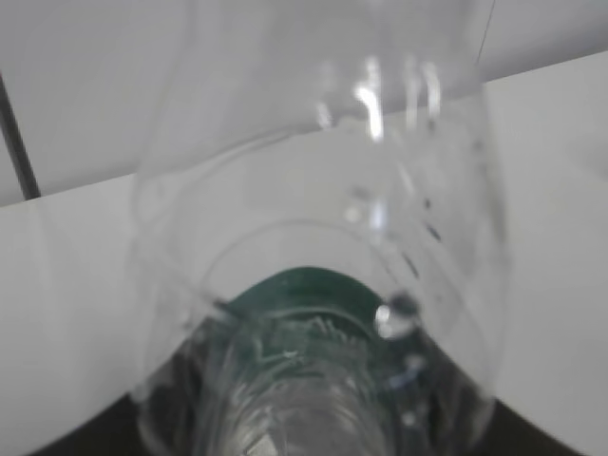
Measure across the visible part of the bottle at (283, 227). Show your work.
Real size ≈ 21.2 cm
Edges: (137, 227), (503, 227)
Size in the image = 503 - 137 = 366 px
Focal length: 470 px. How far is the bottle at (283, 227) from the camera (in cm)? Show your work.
Distance from the camera = focal length × real size / size in the image = 470 × 21.2 / 366 = 27.2 cm
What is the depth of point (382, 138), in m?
0.368
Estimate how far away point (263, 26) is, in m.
0.310
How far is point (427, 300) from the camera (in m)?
0.230
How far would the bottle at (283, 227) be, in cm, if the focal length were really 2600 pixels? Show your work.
Distance from the camera = focal length × real size / size in the image = 2600 × 21.2 / 366 = 150.6 cm
